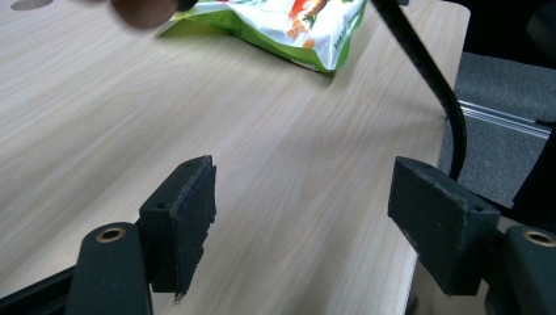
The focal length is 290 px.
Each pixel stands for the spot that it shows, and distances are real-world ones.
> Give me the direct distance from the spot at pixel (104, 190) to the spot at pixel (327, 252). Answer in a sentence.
The direct distance between the spot at pixel (104, 190) and the spot at pixel (327, 252) works out to 14.7 cm.
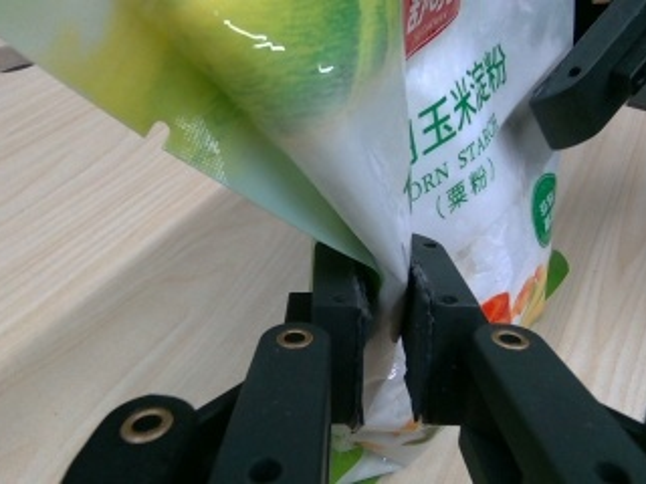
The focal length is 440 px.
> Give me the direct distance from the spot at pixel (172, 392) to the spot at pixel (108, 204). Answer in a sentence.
The direct distance between the spot at pixel (172, 392) and the spot at pixel (108, 204) works out to 12.2 cm.
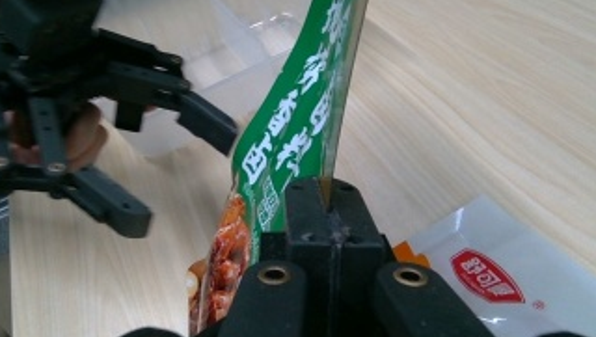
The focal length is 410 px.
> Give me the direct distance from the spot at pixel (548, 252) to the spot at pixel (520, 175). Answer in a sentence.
The direct distance between the spot at pixel (548, 252) and the spot at pixel (520, 175) works out to 8.8 cm.
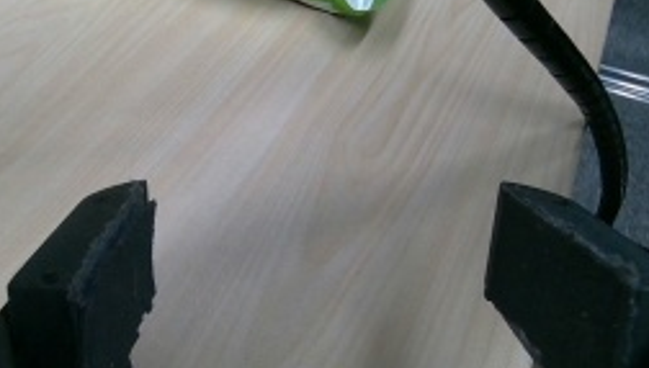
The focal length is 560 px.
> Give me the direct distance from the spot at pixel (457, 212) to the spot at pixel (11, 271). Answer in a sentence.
The direct distance between the spot at pixel (457, 212) and the spot at pixel (11, 271) works out to 14.9 cm.
